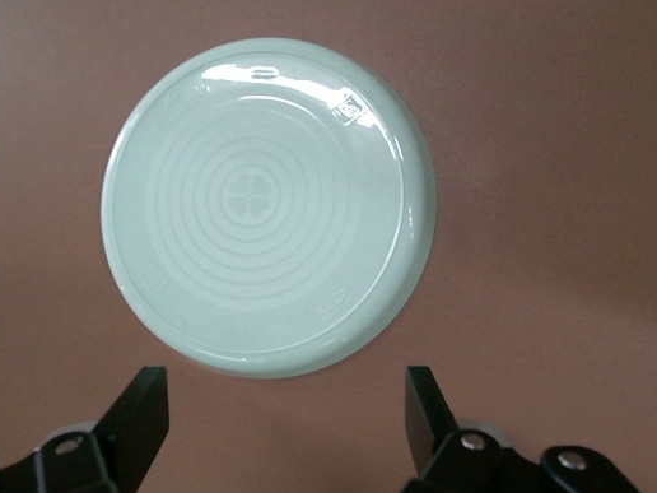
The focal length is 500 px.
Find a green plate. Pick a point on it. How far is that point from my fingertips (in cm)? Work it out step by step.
Where the fingertips would meet: at (285, 384), depth ≈ 16.4 cm
Green plate: at (269, 208), depth ≈ 24.2 cm
Ahead = object depth − fingertip depth = 24.2 − 16.4 = 7.8 cm
Right of the fingertips ≈ -1.3 cm
Down from the fingertips ≈ -5.7 cm
Total distance = √(ahead² + right² + down²) = √(7.8² + (-1.3)² + (-5.7)²) = 9.7 cm
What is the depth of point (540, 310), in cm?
22.9
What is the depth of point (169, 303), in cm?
24.8
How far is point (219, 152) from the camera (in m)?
0.254
